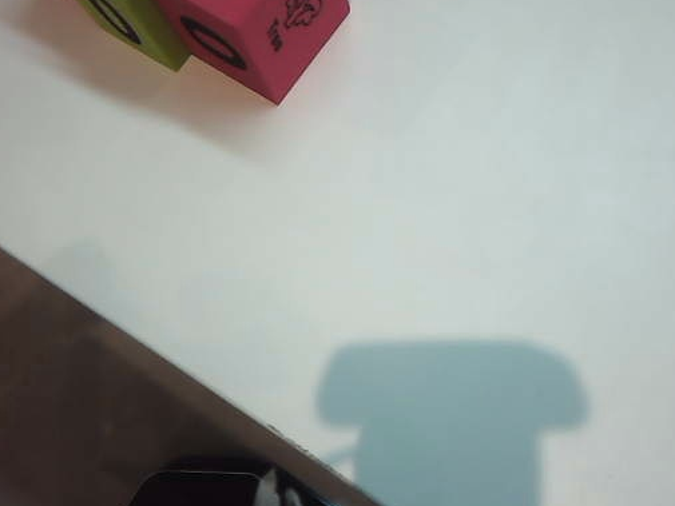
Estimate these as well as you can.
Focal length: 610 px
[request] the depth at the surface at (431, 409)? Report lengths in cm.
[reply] About 20.1 centimeters from the camera.
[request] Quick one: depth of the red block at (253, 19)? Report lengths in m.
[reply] I'd estimate 0.210 meters.
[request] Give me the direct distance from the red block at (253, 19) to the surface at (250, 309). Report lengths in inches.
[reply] ~4.0 inches
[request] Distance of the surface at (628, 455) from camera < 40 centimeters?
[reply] yep
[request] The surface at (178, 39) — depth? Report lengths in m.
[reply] Around 0.257 meters.
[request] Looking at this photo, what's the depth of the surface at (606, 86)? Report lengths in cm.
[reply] Looks like 22.5 centimeters.
